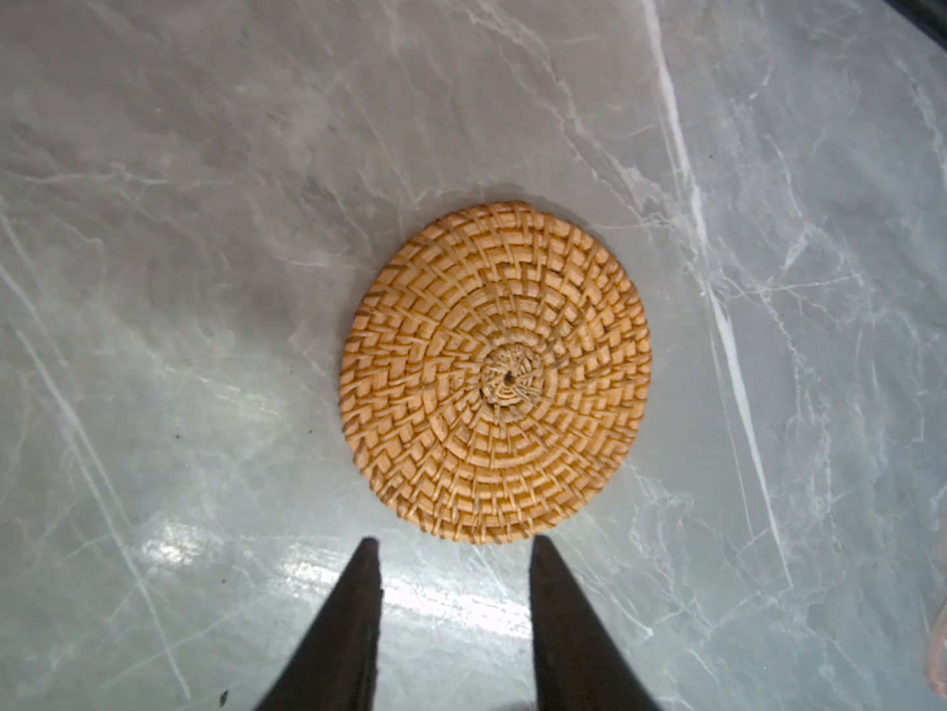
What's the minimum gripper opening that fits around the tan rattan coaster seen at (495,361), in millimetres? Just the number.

107

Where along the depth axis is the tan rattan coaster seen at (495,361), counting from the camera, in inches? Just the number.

5.7

